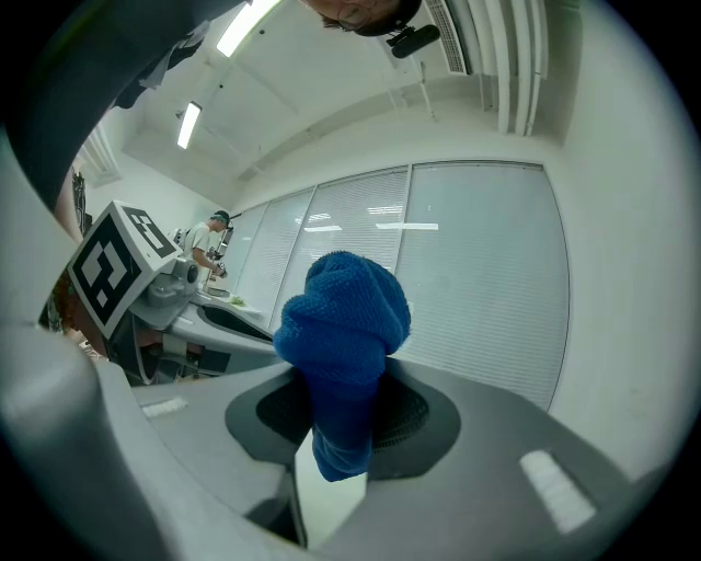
Question: What's farther from the viewpoint: the cloth at (345, 328) or the spot at (411, 261)?
Answer: the spot at (411, 261)

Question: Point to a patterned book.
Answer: I don't see any patterned book in this image.

